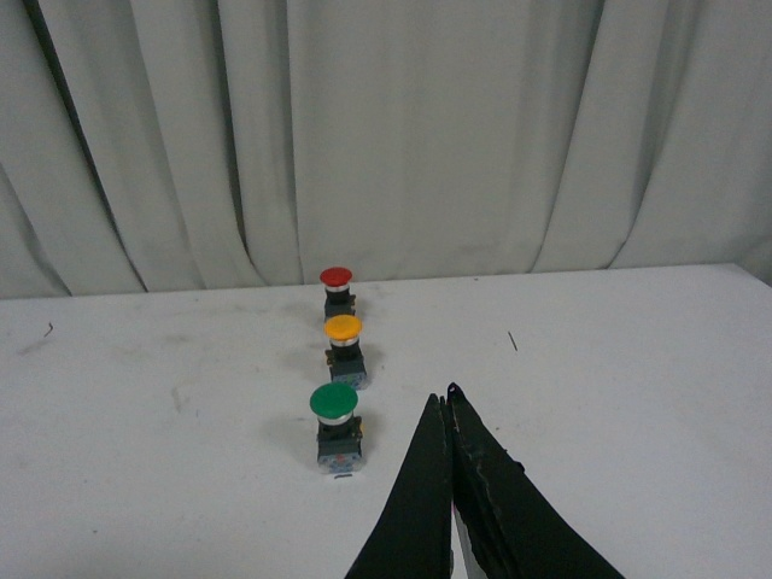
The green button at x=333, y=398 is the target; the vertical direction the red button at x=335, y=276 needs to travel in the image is down.
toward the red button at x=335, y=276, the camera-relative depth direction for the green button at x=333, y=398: farther
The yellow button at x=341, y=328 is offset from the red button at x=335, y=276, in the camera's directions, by 2 cm to the right, 5 cm down and 10 cm back.
